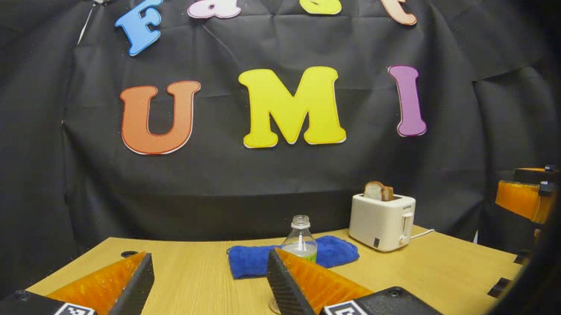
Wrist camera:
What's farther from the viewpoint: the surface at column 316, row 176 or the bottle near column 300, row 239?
surface at column 316, row 176

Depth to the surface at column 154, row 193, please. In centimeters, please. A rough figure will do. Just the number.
64

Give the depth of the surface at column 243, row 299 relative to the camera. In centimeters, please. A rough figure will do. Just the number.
36

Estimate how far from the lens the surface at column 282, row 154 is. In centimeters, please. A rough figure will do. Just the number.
70

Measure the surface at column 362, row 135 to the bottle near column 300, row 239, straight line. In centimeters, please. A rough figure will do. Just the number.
54

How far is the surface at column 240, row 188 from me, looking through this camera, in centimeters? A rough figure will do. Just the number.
67

